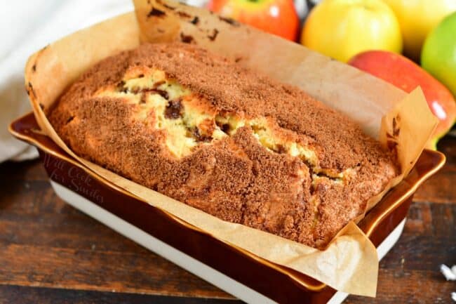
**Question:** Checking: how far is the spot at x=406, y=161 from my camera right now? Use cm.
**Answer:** 44.8 cm

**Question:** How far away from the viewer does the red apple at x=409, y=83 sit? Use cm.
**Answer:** 53.3 cm

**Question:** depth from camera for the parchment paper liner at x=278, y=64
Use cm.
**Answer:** 53.6 cm

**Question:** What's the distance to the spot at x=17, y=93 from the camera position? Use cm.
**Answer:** 54.7 cm

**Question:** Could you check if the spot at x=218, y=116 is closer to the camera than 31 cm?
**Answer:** nope

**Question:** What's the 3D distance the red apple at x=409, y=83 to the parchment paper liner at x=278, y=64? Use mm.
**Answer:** 91 mm

